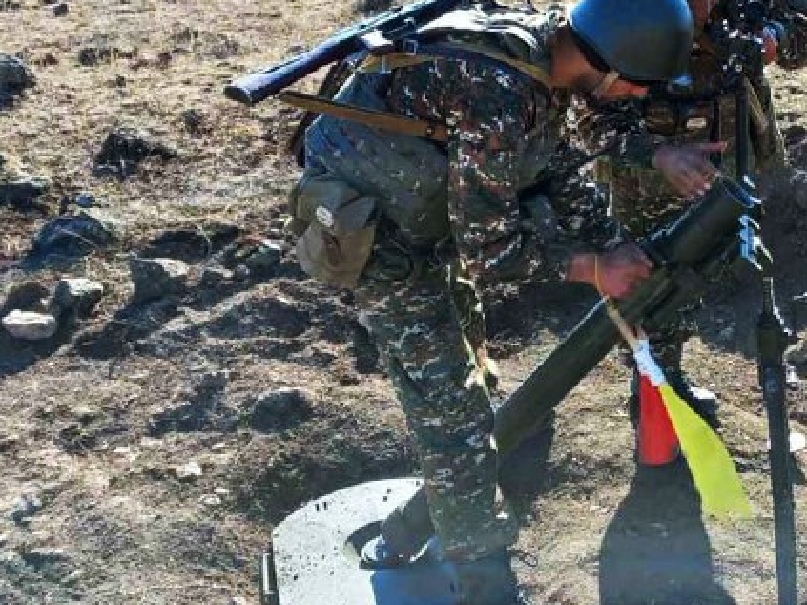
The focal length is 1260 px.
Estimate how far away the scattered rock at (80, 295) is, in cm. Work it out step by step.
Edges: (51, 297), (102, 297)
True span ≈ 21.6 cm
Span in pixels = 102 − 51 = 51 px
Depth = focal length × true span ÷ span in pixels = 1260 × 21.6 ÷ 51 = 533.6 cm
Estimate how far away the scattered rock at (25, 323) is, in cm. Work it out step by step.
Edges: (0, 323), (57, 329)
True span ≈ 23.6 cm
Span in pixels = √((57 − 0)² + (329 − 323)²) = 57 px
Depth = focal length × true span ÷ span in pixels = 1260 × 23.6 ÷ 57 = 521.7 cm
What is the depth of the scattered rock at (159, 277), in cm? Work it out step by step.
Edges: (130, 278), (188, 278)
True span ≈ 25.0 cm
Span in pixels = 188 − 130 = 58 px
Depth = focal length × true span ÷ span in pixels = 1260 × 25.0 ÷ 58 = 543.1 cm
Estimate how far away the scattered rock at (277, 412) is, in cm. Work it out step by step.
Edges: (248, 422), (312, 397)
True span ≈ 26.0 cm
Span in pixels = √((312 − 248)² + (422 − 397)²) = 69 px
Depth = focal length × true span ÷ span in pixels = 1260 × 26.0 ÷ 69 = 474.8 cm
